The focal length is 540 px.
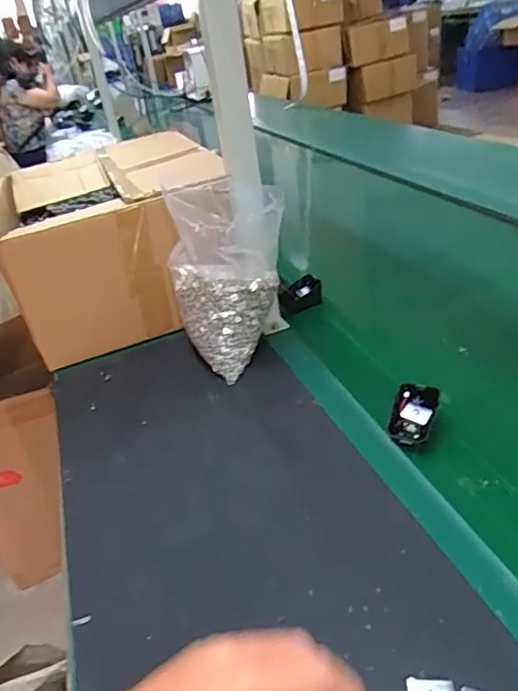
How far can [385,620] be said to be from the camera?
16.51 inches

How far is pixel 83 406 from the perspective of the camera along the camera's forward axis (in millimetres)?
701

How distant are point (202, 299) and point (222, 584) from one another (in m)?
0.358

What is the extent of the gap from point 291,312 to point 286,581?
0.486 metres

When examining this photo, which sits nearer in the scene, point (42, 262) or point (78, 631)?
point (78, 631)

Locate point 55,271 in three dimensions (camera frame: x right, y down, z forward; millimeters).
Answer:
(-287, -105, 754)

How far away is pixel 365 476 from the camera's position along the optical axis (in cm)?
54.2

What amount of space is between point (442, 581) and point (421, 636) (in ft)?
0.156

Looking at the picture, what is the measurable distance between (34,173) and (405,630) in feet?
3.336

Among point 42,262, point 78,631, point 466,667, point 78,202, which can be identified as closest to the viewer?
point 466,667

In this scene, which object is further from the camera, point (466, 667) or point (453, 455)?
point (453, 455)

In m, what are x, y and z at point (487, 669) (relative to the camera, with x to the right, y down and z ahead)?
(0.151, 0.214, 0.372)

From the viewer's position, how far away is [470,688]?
1.201 ft

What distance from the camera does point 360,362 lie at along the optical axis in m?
0.845

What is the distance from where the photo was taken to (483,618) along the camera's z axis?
0.401 meters

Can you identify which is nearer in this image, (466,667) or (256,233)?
(466,667)

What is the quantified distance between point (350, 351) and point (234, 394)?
0.244 metres

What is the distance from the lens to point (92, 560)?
1.640ft

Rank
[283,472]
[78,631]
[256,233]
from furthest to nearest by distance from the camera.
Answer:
[256,233] > [283,472] > [78,631]

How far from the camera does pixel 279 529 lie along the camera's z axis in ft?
1.653

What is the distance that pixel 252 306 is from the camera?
2.316 ft

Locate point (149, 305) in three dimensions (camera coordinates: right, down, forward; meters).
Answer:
(-0.167, -0.060, 0.822)

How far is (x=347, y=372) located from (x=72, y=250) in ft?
1.447
